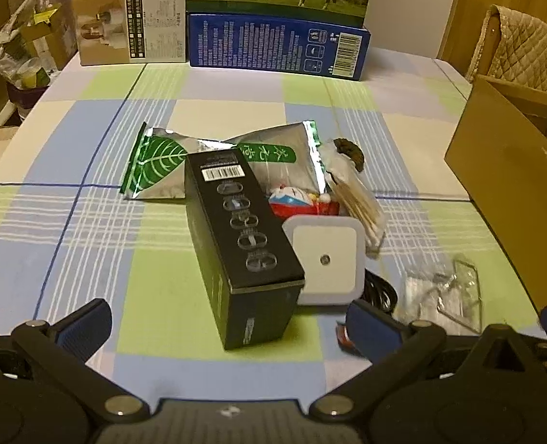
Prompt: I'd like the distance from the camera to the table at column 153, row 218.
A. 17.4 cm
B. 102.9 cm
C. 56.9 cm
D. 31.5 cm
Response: D. 31.5 cm

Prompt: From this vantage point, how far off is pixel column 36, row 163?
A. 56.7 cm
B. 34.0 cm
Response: B. 34.0 cm

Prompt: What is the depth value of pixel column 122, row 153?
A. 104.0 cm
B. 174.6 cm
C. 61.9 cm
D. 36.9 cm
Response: D. 36.9 cm

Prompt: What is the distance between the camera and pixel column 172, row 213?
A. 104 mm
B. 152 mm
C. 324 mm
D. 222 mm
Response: C. 324 mm

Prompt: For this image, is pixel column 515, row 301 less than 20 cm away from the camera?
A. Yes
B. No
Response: B. No

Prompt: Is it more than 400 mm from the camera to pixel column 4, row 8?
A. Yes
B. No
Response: A. Yes

